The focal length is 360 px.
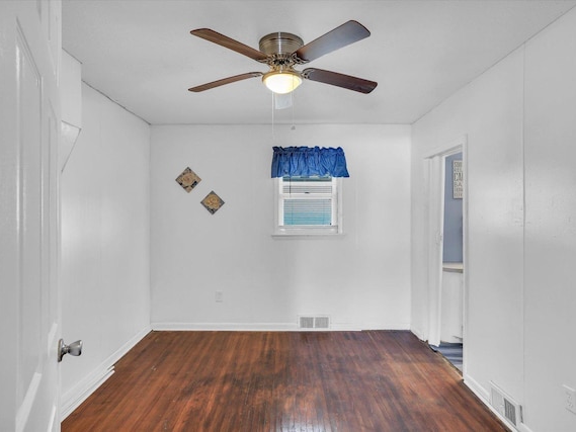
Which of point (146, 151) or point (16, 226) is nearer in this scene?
point (16, 226)

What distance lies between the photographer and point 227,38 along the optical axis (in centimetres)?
166

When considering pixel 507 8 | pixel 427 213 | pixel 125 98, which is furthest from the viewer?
pixel 427 213

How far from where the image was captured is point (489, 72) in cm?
260

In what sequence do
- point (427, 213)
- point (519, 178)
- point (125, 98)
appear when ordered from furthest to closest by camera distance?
1. point (427, 213)
2. point (125, 98)
3. point (519, 178)

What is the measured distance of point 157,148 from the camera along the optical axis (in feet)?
13.9

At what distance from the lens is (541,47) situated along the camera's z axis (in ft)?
6.81

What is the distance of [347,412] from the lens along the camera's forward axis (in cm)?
248

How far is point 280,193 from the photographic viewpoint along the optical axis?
429 centimetres

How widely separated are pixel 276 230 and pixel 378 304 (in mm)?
1483

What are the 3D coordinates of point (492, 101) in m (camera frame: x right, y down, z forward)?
(1.45, -0.81, 2.56)

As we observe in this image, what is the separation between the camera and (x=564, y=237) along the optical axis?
6.25 feet

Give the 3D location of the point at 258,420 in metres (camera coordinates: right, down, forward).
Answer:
(-0.20, 1.36, 2.37)

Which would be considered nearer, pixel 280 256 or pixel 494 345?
pixel 494 345

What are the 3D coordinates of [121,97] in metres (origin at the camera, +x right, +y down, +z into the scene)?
(-1.51, -1.08, 3.22)

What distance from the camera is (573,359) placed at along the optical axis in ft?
6.01

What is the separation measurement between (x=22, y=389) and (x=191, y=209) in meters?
3.72

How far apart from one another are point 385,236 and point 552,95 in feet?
8.04

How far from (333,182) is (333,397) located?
94.9 inches

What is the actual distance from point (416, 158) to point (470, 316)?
1881mm

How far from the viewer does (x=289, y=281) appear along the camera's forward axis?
4236 millimetres

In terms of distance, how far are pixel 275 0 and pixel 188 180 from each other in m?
2.77
